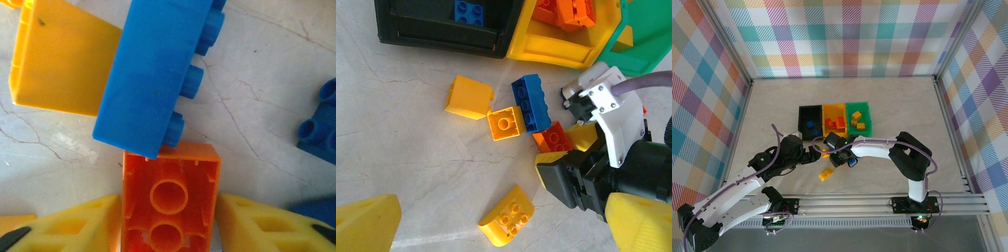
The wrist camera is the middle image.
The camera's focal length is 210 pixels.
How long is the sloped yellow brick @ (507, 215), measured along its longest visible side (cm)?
6.1 centimetres
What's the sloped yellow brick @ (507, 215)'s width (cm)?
3.6 centimetres
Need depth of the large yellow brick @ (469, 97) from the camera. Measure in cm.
20.0 centimetres
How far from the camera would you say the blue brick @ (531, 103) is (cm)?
22.9 centimetres
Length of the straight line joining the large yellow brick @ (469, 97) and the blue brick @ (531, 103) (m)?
0.071 metres
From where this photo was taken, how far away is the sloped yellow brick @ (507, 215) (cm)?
21.7 centimetres
